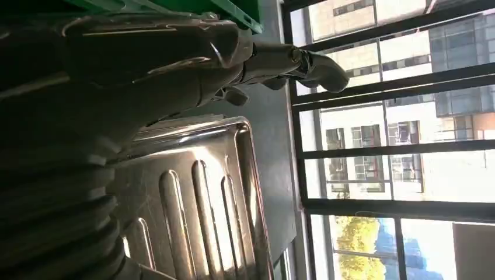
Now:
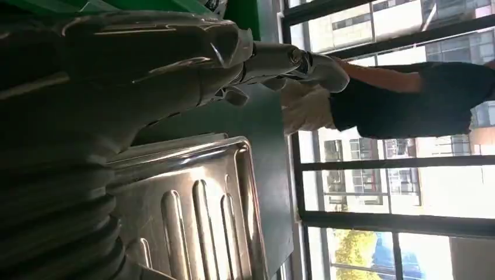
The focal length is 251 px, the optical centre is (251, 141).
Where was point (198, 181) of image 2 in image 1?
[197, 161]
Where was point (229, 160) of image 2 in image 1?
[228, 140]
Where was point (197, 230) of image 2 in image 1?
[197, 211]
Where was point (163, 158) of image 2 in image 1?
[161, 136]
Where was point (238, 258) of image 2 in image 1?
[240, 241]
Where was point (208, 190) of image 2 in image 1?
[207, 171]
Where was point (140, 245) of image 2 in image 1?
[139, 225]
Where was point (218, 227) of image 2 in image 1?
[218, 209]
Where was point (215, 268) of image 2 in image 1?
[217, 250]
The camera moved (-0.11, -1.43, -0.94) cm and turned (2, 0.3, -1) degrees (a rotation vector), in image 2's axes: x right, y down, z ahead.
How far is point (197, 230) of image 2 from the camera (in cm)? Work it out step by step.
Match in image 1: (197, 211)
Lens distortion: small
Corrected for the turn = (197, 211) rotated by (-2, -0.3, 1) degrees = (194, 220)
Shift in y = 220 - 230 = -10 px
Pixels from centre = 220 - 141 = 79 px
Depth = (focal length * move down - pixels from centre * move ahead) / shift = (251 * (-1.43) - 79 * (-0.94)) / (-10) = (-358.93 - (-74.26)) / (-10) = -284.67 / (-10) = 28.5 cm
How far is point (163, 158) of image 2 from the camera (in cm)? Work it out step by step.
Match in image 1: (161, 136)
Lens distortion: small
Corrected for the turn = (161, 136) rotated by (-2, -0.3, 1) degrees = (160, 143)
Shift in y = 143 - 158 = -15 px
Pixels from centre = 143 - 141 = 2 px
Depth = (focal length * move down - pixels from centre * move ahead) / shift = (251 * (-1.43) - 2 * (-0.94)) / (-15) = (-358.93 - (-1.88)) / (-15) = -357.05 / (-15) = 23.8 cm
